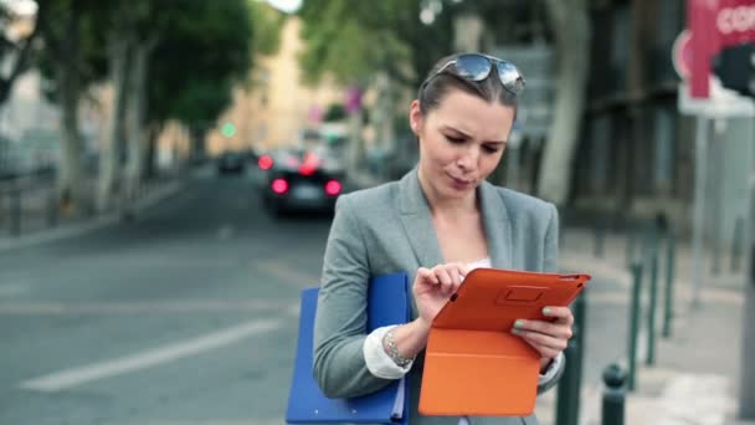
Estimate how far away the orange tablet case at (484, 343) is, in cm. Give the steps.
Edge pixels: (419, 412), (590, 277)
Physical span ≈ 43.8 cm
Span in pixels = √((590 - 419)² + (412 - 277)²) = 218 px
Focal length ≈ 1090 px
Depth = focal length · physical span / span in pixels = 1090 · 43.8 / 218 = 219.0 cm
